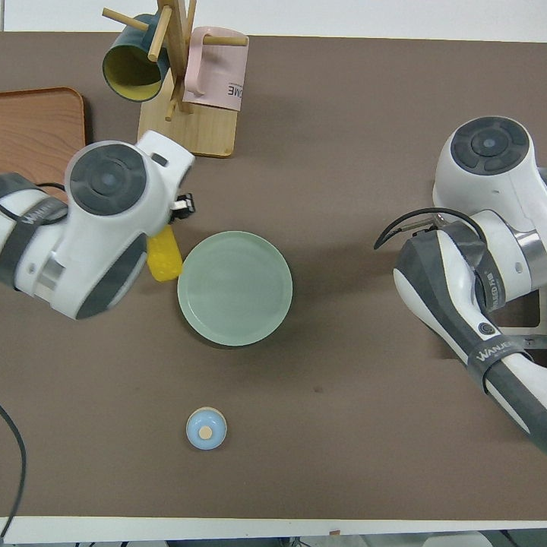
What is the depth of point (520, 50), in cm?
88.5
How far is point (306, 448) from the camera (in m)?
0.830
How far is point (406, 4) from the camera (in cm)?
89.3
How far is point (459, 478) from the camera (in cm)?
82.1
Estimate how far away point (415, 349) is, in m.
0.842
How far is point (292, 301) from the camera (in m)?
0.842
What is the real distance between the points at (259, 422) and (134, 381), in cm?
21.2
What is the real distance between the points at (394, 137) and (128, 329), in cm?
54.8
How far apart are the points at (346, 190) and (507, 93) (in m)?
0.320
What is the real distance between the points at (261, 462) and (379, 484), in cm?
18.8
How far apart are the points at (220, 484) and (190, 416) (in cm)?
11.5
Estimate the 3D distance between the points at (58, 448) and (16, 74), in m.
0.622
